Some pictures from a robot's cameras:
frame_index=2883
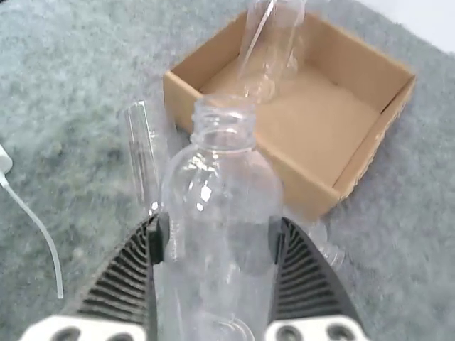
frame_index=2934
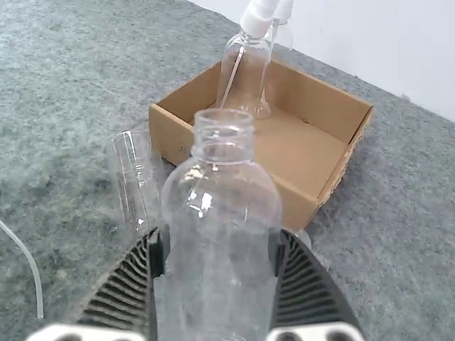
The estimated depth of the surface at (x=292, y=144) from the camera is 34.0 centimeters.
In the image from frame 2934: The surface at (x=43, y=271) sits 21.5 centimeters from the camera.
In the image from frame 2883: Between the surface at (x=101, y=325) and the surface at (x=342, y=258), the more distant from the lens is the surface at (x=342, y=258).
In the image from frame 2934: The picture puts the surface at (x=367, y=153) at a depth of 34.9 centimeters.
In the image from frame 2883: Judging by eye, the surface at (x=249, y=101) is 30.4 centimeters from the camera.
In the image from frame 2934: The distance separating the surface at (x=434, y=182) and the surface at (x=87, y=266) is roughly 33.7 centimeters.
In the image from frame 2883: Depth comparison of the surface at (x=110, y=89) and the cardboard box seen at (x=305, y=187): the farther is the surface at (x=110, y=89).
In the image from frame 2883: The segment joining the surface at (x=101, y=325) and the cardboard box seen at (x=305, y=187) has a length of 16.4 centimeters.
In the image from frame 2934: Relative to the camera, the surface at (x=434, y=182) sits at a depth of 33.8 centimeters.
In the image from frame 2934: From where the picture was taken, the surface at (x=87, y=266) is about 22.2 centimeters away.
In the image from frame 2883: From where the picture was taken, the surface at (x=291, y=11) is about 22.9 centimeters away.
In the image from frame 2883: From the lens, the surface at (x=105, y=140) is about 26.1 centimeters away.
